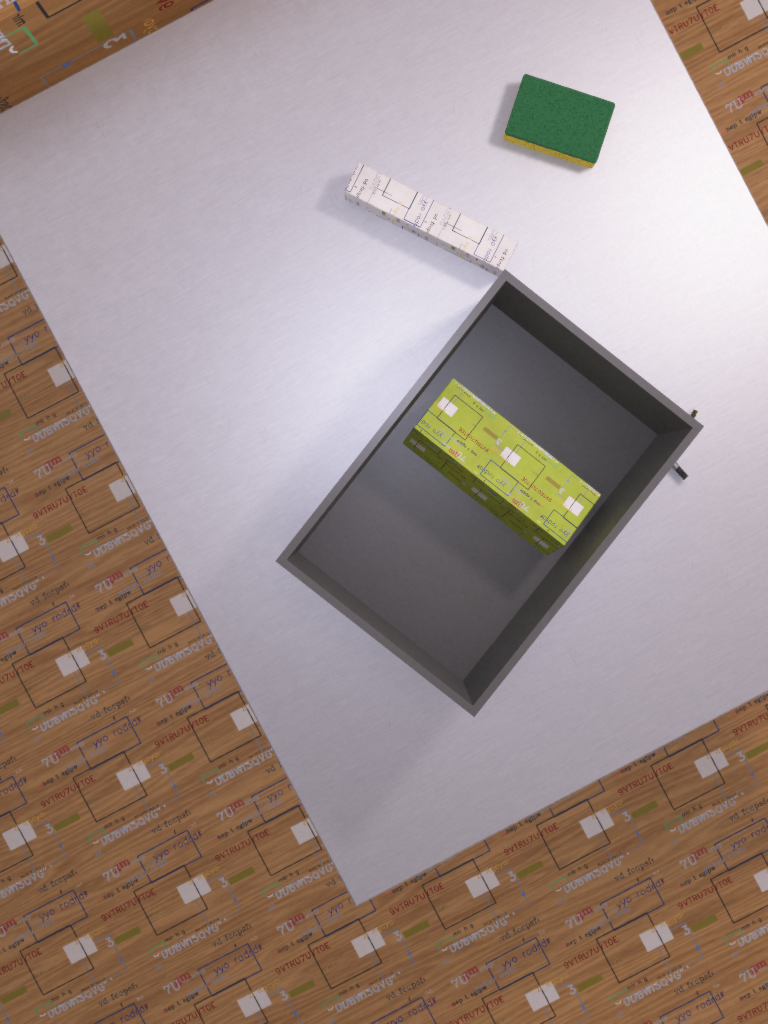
<question>So how far away from us is the box at pixel column 429, row 219 in this picture? Roughly is fine. Don't use digits.</question>
<answer>one hundred forty-one centimetres</answer>
<question>distance the point at column 666, row 471 and the box at pixel column 429, row 219
Roughly is fine. Don't use digits.</question>
<answer>thirty-nine centimetres</answer>
<question>How far away does the point at column 666, row 471 sit from the point where this was shot? Roughly is fine. Don't use digits.</question>
<answer>one hundred twenty-nine centimetres</answer>
<question>Report the depth value at the sponge at pixel column 559, row 121. Roughly is fine. Don't use digits.</question>
<answer>one hundred forty-two centimetres</answer>
<question>Looking at this photo, what's the depth of the point at column 318, row 867? Roughly is fine. Don't use digits.</question>
<answer>two hundred fifteen centimetres</answer>
